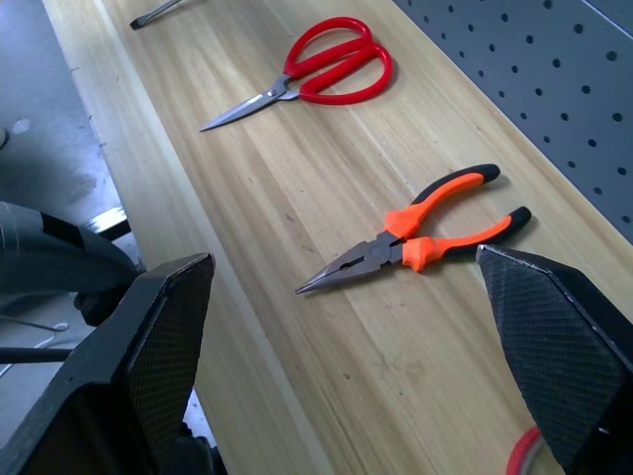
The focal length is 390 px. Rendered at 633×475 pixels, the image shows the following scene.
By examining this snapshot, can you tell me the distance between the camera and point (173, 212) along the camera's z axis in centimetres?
28.8

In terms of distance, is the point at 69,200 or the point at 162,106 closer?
the point at 162,106

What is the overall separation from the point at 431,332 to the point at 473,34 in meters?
0.22

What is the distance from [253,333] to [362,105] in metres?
0.20

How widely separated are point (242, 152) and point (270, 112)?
0.04 meters

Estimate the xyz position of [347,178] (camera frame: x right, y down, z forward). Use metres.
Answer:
(0.027, -0.043, 0.287)

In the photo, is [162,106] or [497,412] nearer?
[497,412]

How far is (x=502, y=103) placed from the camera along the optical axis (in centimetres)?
29.4

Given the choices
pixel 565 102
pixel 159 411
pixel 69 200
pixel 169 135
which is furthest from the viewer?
pixel 69 200

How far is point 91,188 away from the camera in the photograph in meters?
1.12

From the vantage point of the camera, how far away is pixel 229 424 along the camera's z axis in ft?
0.75

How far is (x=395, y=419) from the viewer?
22.3 centimetres

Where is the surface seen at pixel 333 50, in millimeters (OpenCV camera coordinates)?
(20, -158, 330)

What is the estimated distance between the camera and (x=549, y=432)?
0.246 feet

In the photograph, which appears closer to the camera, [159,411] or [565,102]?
[159,411]

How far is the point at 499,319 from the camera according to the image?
9.3cm

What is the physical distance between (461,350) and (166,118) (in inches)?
11.14

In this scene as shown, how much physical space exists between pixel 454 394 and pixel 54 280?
0.46 metres

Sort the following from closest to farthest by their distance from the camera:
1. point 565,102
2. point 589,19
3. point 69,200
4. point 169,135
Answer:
point 589,19, point 565,102, point 169,135, point 69,200

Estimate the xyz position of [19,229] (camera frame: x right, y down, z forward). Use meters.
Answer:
(-0.300, -0.008, 0.398)

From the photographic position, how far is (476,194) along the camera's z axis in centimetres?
27.4

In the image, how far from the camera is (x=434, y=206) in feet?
0.87

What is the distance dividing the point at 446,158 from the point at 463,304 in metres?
0.11
